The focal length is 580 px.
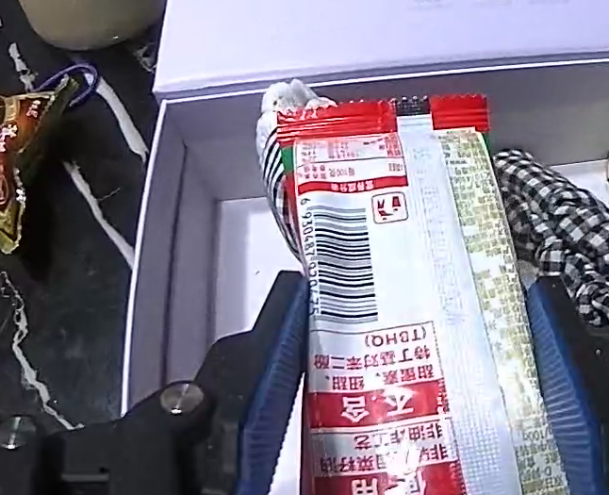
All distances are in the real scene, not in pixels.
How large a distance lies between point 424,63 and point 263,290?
93 millimetres

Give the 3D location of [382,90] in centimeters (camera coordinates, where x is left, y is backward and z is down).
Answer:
(-2.4, -17.2, -4.8)

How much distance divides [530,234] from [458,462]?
83 millimetres

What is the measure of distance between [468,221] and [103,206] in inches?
6.32

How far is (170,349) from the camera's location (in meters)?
0.158

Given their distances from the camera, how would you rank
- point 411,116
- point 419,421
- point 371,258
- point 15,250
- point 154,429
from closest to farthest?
point 154,429
point 419,421
point 371,258
point 411,116
point 15,250

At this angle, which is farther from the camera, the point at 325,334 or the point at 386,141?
the point at 386,141

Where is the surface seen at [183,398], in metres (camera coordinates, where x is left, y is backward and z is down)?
(0.019, -0.087, 0.024)

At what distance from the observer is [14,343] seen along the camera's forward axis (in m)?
0.206

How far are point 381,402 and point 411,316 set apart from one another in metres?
0.019

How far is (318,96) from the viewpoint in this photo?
0.548 ft

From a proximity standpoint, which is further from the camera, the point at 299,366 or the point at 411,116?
the point at 411,116

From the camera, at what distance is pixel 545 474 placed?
9.8 centimetres

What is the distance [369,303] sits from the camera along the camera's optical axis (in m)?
0.120

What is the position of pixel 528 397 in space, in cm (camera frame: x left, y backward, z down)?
(-4.3, -10.6, 3.1)

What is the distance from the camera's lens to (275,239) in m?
0.209

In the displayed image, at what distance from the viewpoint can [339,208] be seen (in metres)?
0.135

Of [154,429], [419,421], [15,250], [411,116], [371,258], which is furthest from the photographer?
[15,250]

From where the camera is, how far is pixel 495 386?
0.355 feet

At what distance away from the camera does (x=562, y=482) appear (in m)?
0.096

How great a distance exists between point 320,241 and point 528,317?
4.8cm

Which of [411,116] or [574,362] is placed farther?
[411,116]
